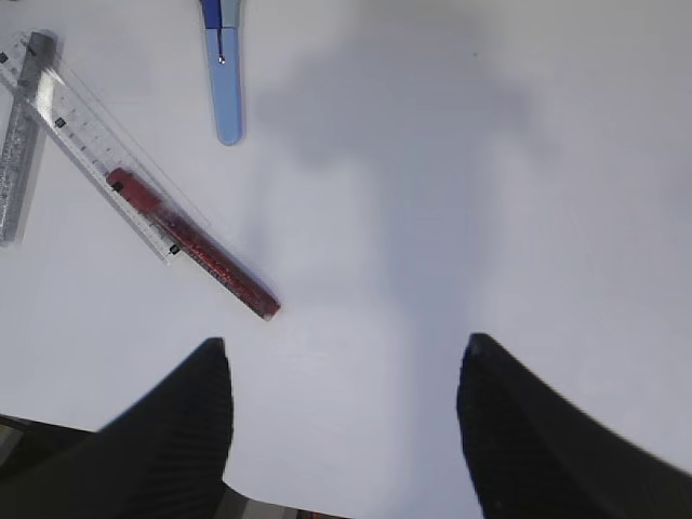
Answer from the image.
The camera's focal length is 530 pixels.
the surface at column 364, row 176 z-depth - 33.1cm
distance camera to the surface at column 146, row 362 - 34.0cm
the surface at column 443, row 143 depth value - 32.9cm
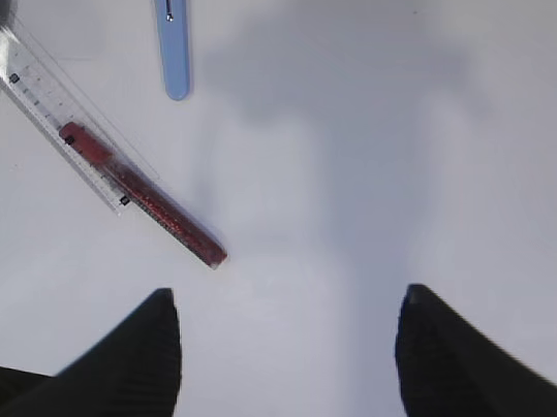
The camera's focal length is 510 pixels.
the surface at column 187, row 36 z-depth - 32.2cm
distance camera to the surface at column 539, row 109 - 32.0cm
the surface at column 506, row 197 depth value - 32.7cm
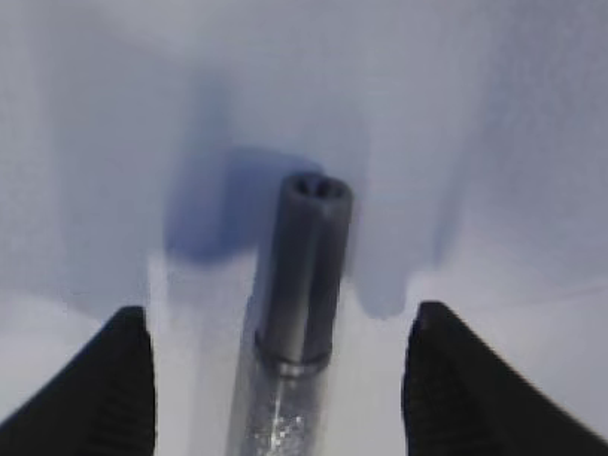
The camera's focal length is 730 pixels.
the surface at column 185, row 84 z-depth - 11.6cm
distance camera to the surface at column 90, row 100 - 11.7cm
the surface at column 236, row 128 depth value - 12.0cm
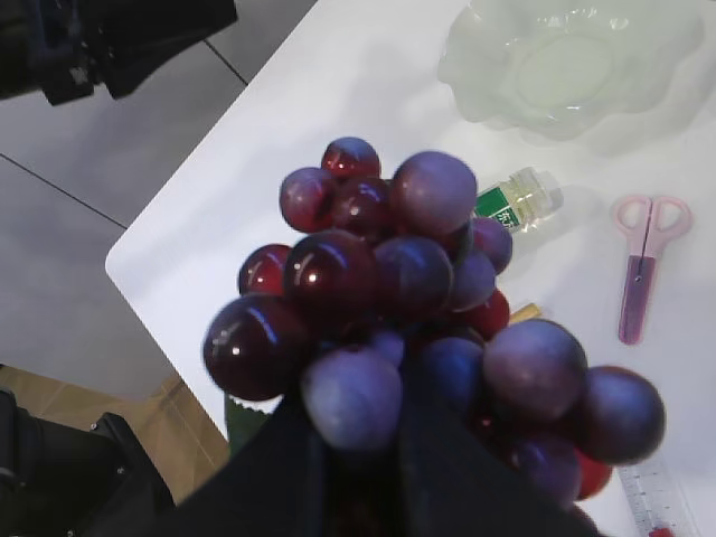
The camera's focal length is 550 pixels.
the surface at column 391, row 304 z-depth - 10.6cm
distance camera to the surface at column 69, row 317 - 139.5cm
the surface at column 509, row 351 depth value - 10.1cm
